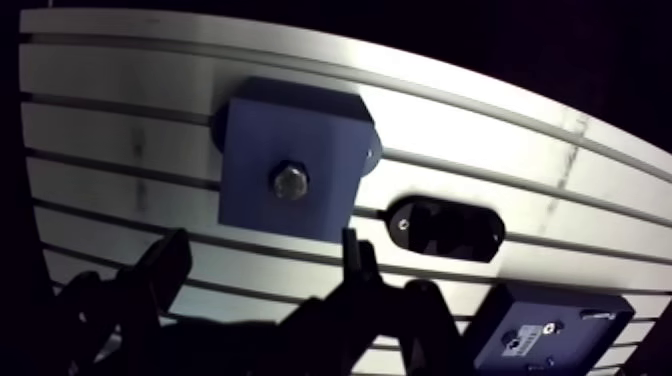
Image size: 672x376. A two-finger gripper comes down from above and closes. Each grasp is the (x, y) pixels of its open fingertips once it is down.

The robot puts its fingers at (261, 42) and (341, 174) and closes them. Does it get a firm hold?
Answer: No

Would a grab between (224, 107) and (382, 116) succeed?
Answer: Yes

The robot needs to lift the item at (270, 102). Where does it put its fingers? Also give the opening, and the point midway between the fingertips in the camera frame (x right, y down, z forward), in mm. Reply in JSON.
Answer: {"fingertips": [[218, 148], [368, 174]], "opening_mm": 90, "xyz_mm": [-22, -22, 222]}

